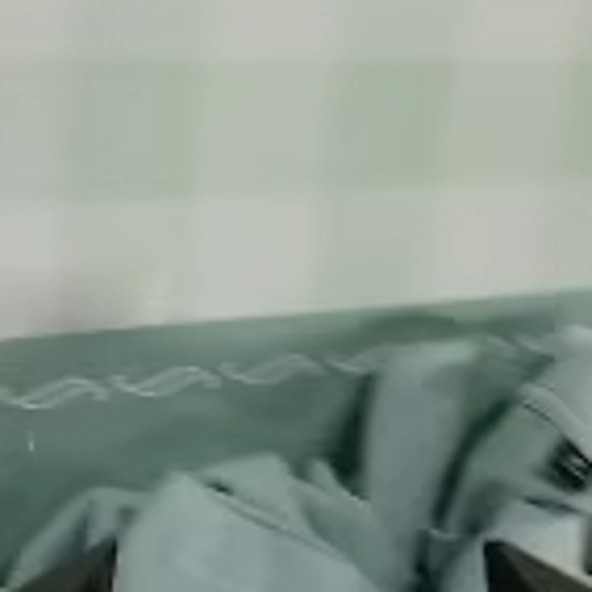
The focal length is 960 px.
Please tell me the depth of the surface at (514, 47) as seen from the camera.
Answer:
The surface at (514, 47) appears at a camera distance of 13.4 in.
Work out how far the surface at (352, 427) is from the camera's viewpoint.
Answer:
Measured from the camera, the surface at (352, 427) is 13.7 in away.
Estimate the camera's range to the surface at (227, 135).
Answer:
The surface at (227, 135) appears at a camera distance of 12.4 in.
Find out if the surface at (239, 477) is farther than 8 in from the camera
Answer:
Yes
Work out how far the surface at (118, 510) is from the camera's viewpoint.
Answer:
The distance between the camera and the surface at (118, 510) comes out to 12.3 in.
